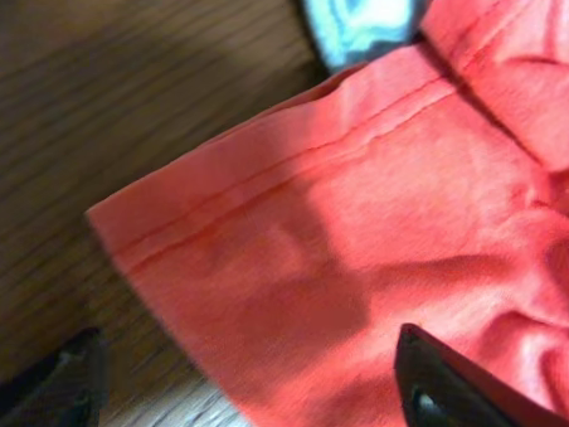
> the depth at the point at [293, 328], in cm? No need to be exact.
Somewhere near 11cm.
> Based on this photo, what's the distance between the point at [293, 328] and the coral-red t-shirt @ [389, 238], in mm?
About 37mm apart.
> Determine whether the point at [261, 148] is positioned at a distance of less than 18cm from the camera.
Yes
